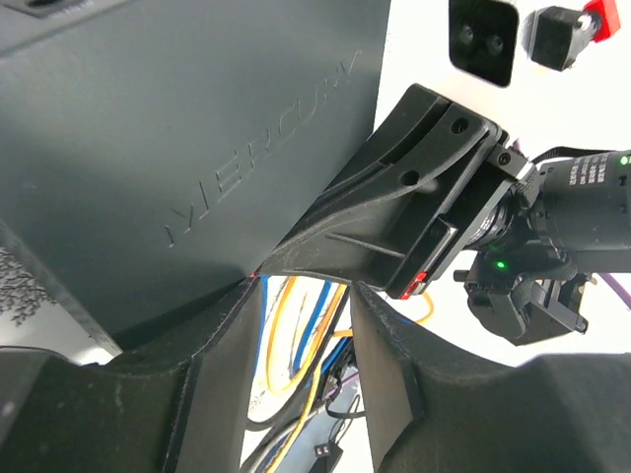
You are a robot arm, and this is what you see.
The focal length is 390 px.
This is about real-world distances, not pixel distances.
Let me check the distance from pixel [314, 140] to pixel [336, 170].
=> ~3.9 centimeters
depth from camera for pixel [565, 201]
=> ~21.5 centimeters
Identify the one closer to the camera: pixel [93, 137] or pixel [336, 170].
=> Pixel [93, 137]
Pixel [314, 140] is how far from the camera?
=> ~14.8 centimeters
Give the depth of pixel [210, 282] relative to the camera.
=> ~12.3 centimeters
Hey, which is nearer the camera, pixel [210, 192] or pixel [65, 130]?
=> Pixel [65, 130]
